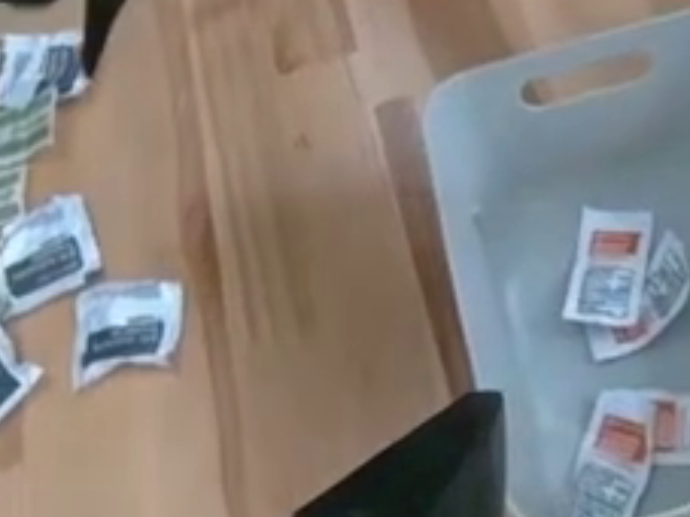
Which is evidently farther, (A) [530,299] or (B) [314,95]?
(B) [314,95]

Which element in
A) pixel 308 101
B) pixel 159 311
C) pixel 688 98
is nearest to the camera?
pixel 688 98

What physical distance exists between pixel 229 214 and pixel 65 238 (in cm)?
8.0

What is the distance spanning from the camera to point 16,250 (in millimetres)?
527

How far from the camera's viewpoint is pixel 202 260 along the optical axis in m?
0.49

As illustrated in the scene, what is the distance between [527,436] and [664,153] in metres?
0.14

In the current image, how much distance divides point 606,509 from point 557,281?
0.343 feet

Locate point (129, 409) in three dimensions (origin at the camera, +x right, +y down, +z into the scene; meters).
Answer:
(-0.089, 0.065, 0.464)

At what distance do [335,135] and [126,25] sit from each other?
15.9 centimetres

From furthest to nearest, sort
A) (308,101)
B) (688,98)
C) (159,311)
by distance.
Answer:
(308,101) > (159,311) > (688,98)

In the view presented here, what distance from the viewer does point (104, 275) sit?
50.7 centimetres

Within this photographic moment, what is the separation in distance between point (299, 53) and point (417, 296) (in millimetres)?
170

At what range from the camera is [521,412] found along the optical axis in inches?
15.46

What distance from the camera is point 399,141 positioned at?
0.49 m

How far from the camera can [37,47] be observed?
59.9 cm

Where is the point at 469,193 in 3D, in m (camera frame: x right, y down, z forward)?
(0.054, -0.028, 0.425)

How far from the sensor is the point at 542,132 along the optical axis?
1.374ft

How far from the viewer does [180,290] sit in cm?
48.7

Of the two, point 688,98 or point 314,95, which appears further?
point 314,95

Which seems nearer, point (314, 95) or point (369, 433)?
point (369, 433)

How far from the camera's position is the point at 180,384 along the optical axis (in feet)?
1.52

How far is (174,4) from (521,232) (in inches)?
10.40

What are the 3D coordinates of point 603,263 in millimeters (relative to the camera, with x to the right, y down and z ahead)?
(111, 2, 415)
